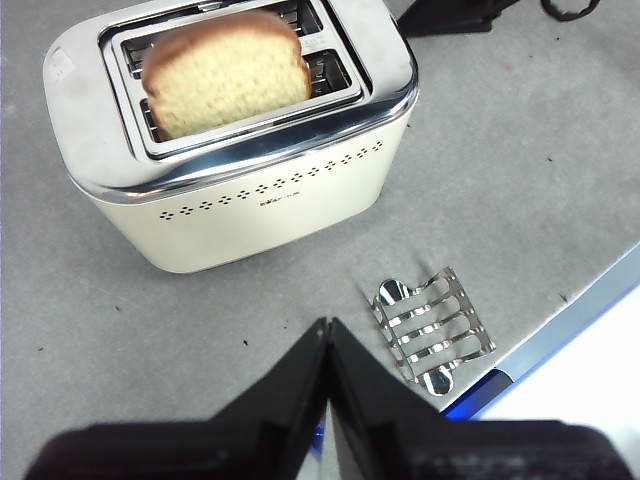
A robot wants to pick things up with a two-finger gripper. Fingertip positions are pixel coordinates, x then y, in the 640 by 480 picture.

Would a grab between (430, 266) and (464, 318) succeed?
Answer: No

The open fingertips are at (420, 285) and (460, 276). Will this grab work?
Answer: Yes

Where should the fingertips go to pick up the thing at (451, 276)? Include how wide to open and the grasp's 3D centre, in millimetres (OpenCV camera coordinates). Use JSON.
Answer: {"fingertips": [[438, 337], [483, 302]], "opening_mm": 57, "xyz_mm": [123, 73, 420]}

